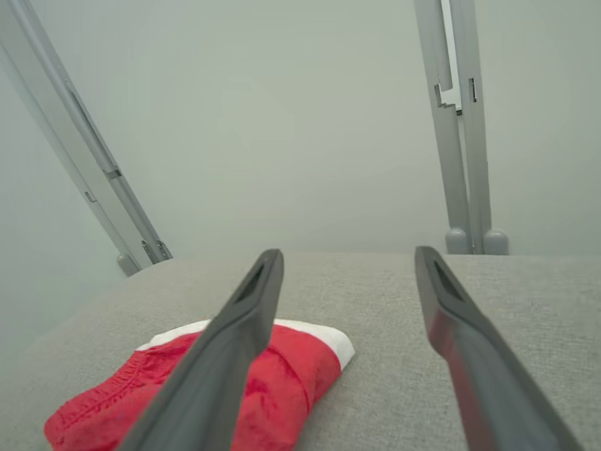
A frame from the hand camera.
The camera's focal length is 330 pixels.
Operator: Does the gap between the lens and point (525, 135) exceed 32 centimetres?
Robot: Yes
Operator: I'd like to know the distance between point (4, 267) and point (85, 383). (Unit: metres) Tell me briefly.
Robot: The direct distance between point (4, 267) and point (85, 383) works out to 0.804 metres.
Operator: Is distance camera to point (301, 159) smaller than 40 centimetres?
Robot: No
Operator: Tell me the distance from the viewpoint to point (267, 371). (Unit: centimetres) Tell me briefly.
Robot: From the lens, point (267, 371) is about 20.7 centimetres away.
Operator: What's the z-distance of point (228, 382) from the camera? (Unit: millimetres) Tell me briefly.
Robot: The depth of point (228, 382) is 71 millimetres.
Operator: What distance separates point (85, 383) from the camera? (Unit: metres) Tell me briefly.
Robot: In this image, the depth of point (85, 383) is roughly 0.343 metres.
